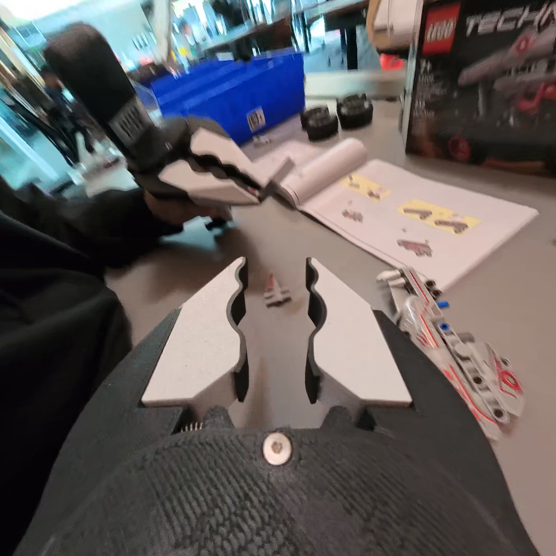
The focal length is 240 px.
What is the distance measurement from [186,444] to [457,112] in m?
0.363

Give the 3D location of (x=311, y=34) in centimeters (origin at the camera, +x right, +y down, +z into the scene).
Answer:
(64.3, -468.5, 473.8)

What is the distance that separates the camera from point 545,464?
0.115m

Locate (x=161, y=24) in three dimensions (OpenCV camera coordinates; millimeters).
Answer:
(-519, -1119, 1085)

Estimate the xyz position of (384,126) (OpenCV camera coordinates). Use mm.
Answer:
(176, -249, 404)

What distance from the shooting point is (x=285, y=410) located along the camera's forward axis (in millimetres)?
162

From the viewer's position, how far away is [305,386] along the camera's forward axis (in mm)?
169

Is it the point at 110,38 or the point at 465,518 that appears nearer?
the point at 465,518

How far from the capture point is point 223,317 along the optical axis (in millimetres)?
88

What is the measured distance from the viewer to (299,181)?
0.312 m

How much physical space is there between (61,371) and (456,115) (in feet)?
1.428

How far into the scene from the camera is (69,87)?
0.587 feet

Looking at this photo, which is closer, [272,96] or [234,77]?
[272,96]

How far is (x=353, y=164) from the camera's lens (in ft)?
1.075

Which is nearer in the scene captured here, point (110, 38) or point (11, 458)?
point (11, 458)

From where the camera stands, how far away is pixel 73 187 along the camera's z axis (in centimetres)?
68.5

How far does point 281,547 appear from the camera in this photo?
0.037 meters

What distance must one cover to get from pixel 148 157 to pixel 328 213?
0.194 meters

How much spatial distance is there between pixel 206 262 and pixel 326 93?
1.894ft

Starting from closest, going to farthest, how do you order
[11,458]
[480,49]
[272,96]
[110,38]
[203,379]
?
[203,379], [11,458], [480,49], [272,96], [110,38]

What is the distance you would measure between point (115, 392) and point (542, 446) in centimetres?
19.2

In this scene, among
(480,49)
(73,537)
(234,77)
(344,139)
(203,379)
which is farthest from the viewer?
(234,77)

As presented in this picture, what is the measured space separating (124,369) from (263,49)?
3.886 metres
